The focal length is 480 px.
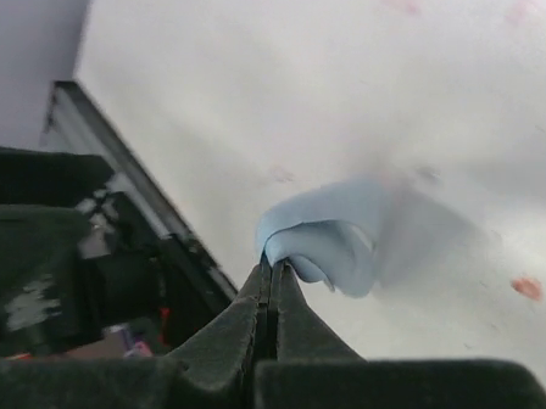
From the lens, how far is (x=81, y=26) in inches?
22.19

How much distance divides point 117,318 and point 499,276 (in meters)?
0.30

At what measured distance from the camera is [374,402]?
0.104 ft

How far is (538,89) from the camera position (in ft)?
0.68

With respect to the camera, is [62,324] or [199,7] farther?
[199,7]

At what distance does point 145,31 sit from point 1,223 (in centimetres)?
29.4

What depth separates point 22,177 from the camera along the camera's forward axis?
0.27m

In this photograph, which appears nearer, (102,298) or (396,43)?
(396,43)

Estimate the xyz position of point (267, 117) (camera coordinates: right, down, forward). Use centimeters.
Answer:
(-0.4, -6.0, 33.3)

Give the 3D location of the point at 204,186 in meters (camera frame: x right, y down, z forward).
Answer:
(-0.055, -0.014, 0.391)

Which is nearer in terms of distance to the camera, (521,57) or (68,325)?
(521,57)

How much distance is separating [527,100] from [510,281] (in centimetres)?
8.6

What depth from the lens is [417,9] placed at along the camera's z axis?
0.807 ft

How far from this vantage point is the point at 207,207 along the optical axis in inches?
15.41

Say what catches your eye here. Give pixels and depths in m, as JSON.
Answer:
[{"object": "cloth", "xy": [330, 230], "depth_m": 0.165}]

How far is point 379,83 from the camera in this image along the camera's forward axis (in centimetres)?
26.6

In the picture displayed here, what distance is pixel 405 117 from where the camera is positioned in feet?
0.84

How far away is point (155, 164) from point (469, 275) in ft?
0.98
